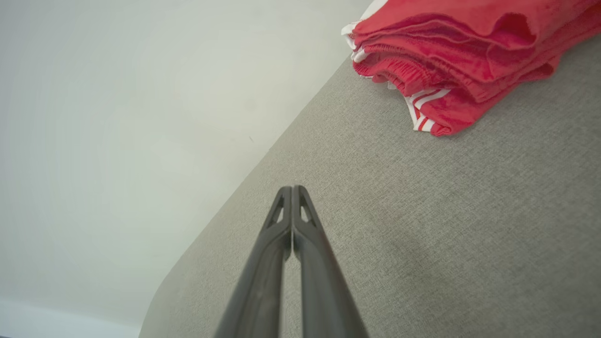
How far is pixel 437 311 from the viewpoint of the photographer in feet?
0.439

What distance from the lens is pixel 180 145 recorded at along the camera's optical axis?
610mm

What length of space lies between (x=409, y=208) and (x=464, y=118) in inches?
2.85

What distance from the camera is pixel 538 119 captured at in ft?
0.452

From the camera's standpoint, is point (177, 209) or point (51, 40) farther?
point (177, 209)

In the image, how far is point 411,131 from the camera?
0.696 ft

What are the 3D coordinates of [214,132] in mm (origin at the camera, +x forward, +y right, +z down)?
(605, -228, -142)

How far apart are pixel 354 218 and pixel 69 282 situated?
109.9cm

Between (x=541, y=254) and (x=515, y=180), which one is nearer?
(x=541, y=254)

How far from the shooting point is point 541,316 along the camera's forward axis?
0.102 metres

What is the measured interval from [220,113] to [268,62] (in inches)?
6.83

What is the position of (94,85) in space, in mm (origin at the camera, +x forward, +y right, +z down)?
(502, -471, -230)

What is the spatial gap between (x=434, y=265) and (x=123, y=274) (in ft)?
3.347

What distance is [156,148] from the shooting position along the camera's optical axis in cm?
60.2

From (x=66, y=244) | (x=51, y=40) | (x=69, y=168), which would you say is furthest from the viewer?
(x=66, y=244)

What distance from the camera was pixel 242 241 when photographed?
13.86 inches

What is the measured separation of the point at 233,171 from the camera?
670mm

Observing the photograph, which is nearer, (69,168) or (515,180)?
(515,180)

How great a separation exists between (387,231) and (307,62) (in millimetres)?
505

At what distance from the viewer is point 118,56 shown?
0.485 m

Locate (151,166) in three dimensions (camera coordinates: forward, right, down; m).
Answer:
(0.626, -0.411, -0.055)

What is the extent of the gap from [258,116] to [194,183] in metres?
0.275

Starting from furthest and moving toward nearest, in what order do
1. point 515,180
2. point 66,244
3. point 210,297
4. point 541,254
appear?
point 66,244 → point 210,297 → point 515,180 → point 541,254
